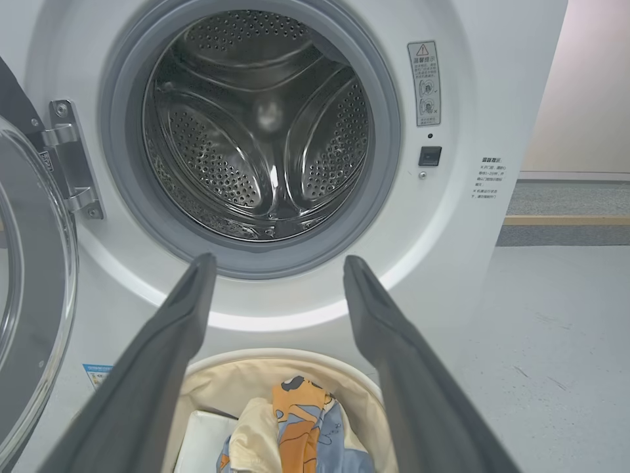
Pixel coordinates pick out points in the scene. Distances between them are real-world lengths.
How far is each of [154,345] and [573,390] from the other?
2.934ft

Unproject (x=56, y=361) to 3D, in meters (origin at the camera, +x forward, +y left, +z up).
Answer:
(0.236, 0.204, -0.100)

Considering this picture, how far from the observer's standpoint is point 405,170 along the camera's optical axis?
38.1 cm

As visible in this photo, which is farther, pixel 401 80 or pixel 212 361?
pixel 212 361

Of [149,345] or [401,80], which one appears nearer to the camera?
[149,345]

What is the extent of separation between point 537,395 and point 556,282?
0.50m

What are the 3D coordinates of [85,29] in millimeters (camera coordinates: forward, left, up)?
(284, 223, 202)

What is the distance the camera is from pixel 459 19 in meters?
0.29

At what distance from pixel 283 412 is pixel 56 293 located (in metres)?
0.29

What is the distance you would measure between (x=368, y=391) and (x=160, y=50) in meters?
0.47

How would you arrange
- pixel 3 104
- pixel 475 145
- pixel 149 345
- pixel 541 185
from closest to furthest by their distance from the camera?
pixel 149 345
pixel 3 104
pixel 475 145
pixel 541 185

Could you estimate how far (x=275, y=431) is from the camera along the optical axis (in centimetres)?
37.1

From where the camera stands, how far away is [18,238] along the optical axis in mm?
255

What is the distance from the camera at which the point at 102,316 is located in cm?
45.1

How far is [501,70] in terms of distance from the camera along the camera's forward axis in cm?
31.5

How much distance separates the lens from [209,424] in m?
0.47

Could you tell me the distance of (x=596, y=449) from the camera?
580 millimetres

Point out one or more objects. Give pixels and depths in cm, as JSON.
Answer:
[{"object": "white washing machine", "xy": [462, 276], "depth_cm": 43.7}, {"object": "cream basket", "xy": [239, 380], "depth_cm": 47.8}, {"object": "flat white sheet", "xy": [203, 440], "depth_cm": 44.8}]
